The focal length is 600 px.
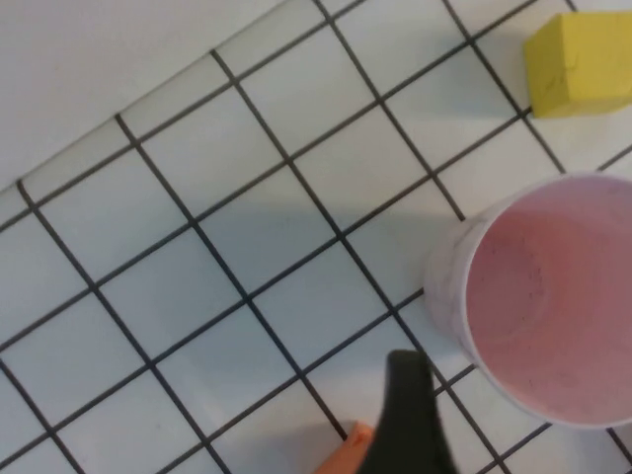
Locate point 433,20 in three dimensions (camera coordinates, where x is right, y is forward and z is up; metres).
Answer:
(0.053, 0.278, 0.102)

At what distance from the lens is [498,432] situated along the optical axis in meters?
0.272

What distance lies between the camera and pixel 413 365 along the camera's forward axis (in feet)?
0.340

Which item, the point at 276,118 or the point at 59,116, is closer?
the point at 59,116

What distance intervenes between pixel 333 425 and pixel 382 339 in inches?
1.71

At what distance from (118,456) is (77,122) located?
142 mm

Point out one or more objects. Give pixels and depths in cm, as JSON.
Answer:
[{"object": "cup", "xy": [553, 297], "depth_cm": 26.4}]

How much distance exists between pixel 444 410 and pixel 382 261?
0.237ft

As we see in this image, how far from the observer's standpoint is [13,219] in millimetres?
257

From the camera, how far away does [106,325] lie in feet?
0.855

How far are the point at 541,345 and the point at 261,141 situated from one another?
147mm

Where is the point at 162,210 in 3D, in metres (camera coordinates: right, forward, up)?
(-0.068, 0.264, 0.014)

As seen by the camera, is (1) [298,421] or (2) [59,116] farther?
(1) [298,421]

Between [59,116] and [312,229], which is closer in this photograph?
[59,116]

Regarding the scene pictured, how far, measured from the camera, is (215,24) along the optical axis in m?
0.249

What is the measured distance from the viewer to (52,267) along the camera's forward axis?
25.9 centimetres

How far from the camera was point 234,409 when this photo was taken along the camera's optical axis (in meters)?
0.265

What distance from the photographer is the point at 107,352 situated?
0.260 metres
